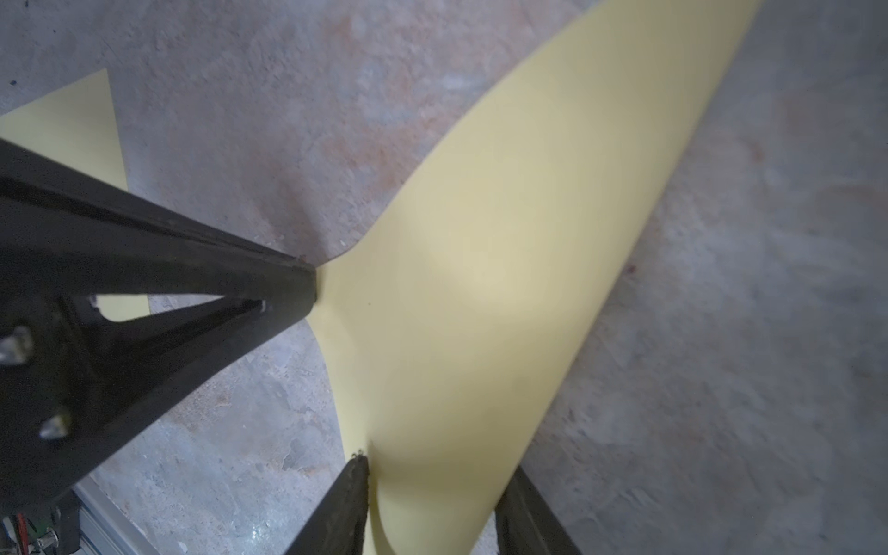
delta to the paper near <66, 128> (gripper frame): Left 19.2 cm, up 8.8 cm, forward 11.8 cm.
